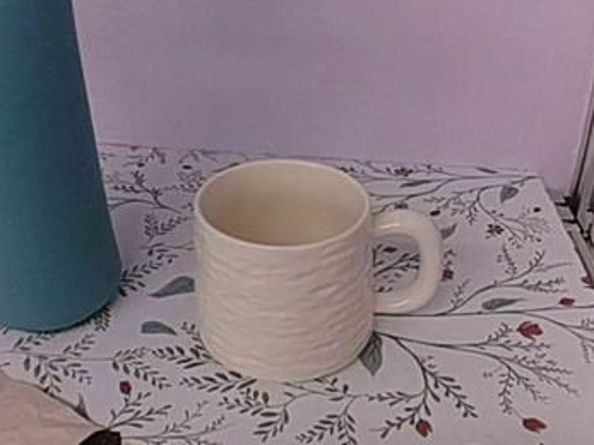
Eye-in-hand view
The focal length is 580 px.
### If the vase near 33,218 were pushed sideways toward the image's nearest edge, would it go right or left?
Left

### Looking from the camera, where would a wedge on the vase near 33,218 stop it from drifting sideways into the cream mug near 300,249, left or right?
Right

